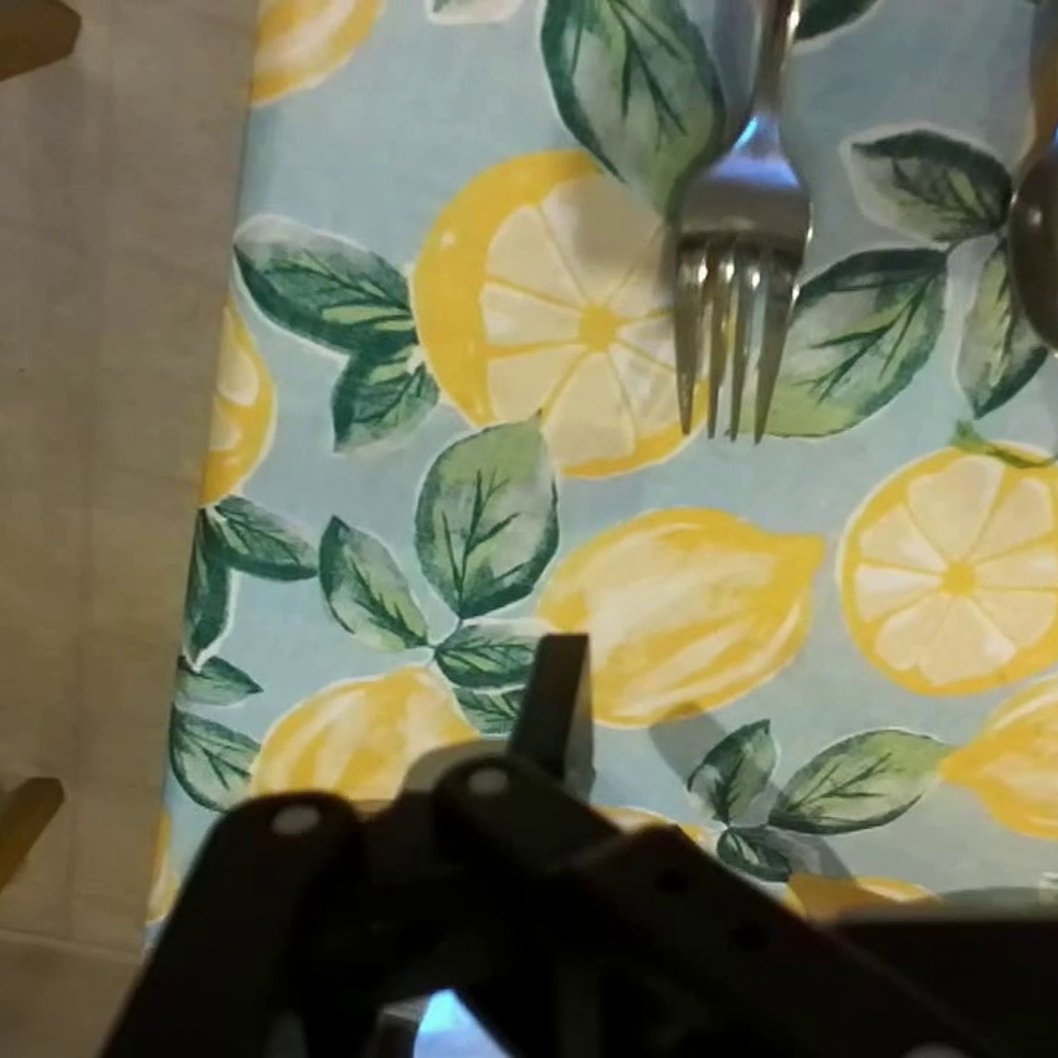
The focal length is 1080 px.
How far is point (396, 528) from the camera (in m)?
0.278
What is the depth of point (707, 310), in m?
0.242
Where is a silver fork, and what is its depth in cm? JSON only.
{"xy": [745, 196], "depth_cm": 22.5}
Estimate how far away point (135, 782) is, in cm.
131.7
